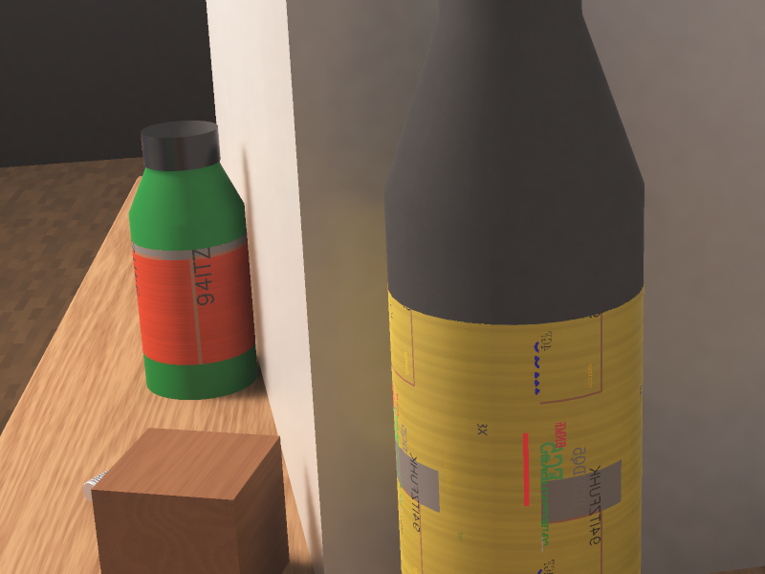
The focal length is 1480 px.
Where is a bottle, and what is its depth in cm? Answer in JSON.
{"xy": [191, 266], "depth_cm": 56.9}
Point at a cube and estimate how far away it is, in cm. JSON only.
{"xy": [193, 505], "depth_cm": 41.2}
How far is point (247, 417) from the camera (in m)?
0.568
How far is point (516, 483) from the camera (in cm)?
33.3
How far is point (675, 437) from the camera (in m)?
0.426
